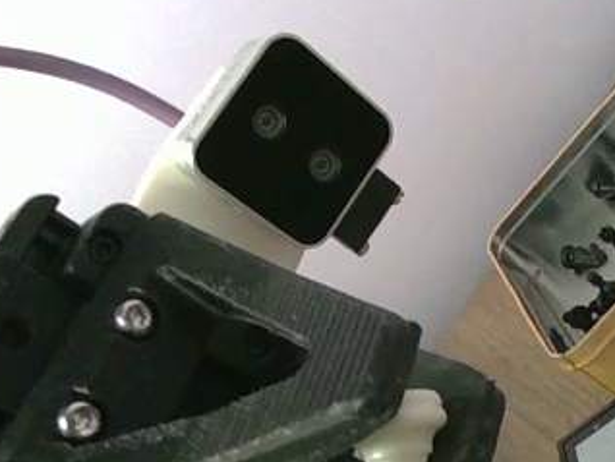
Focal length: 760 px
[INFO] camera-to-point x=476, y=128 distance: 703 mm
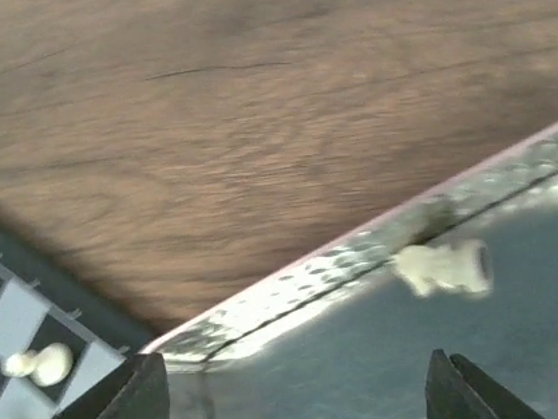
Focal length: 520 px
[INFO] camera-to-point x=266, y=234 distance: 224 mm
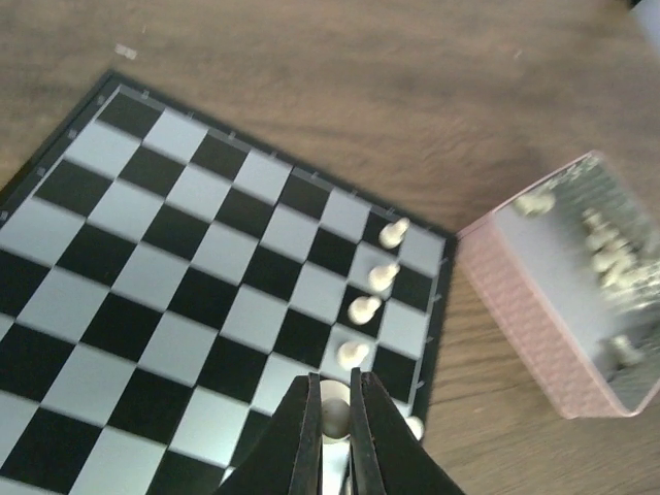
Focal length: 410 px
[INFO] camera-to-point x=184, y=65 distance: 315 mm
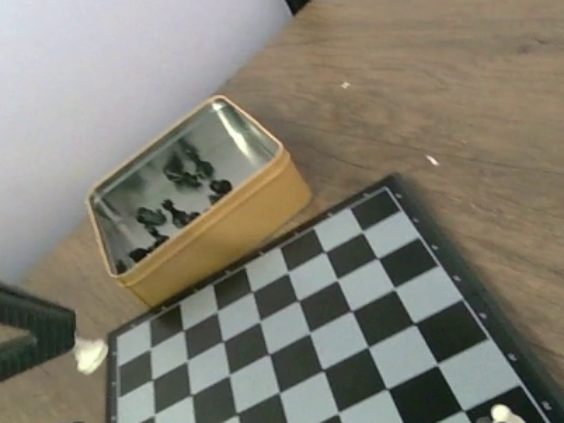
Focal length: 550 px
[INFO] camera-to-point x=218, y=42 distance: 811 mm
